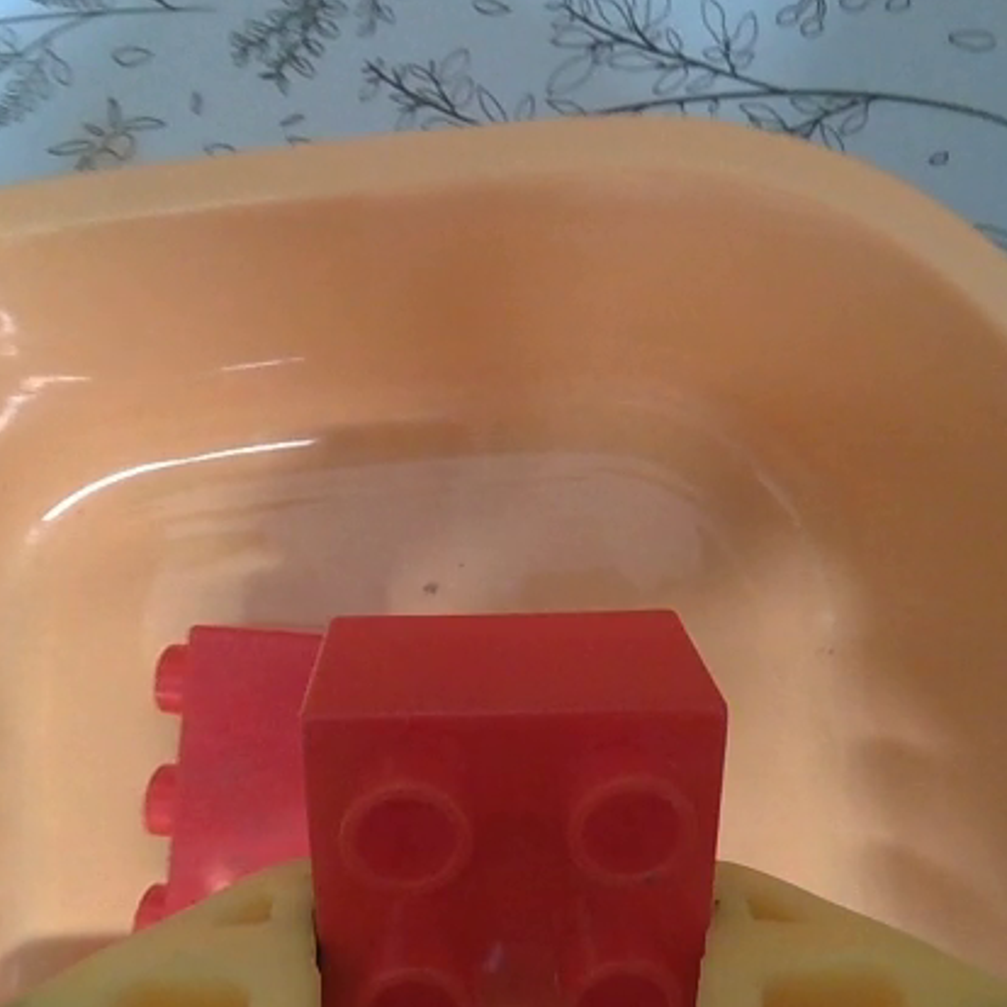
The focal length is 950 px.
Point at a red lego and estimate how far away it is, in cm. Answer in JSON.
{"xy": [516, 772], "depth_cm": 7.2}
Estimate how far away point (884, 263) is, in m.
0.087
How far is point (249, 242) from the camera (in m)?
0.099
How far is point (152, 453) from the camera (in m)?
0.142
